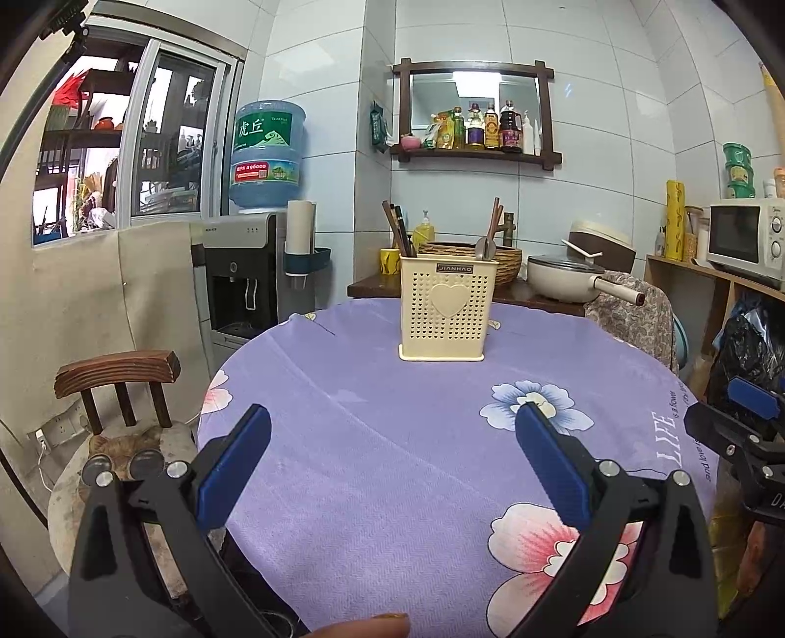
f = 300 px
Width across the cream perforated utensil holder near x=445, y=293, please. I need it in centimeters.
about 13.1 centimeters
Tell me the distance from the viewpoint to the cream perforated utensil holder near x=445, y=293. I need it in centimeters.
about 42.2 centimeters
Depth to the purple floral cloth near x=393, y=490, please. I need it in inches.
about 8.4 inches
